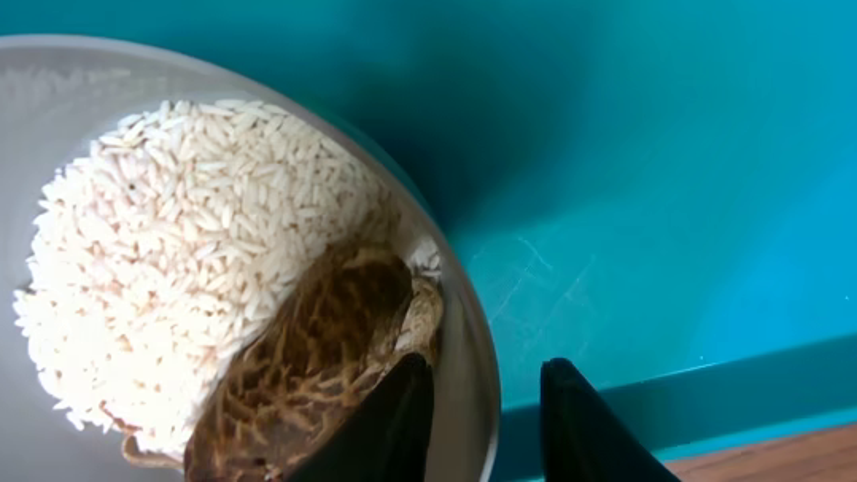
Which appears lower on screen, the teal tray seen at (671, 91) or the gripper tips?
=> the gripper tips
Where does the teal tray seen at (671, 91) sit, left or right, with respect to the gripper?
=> right
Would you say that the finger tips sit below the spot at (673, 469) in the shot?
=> no
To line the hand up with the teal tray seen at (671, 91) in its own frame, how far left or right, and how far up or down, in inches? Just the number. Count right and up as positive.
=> (1.7, 1.7)
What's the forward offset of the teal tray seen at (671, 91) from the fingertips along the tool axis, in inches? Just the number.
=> 1.7
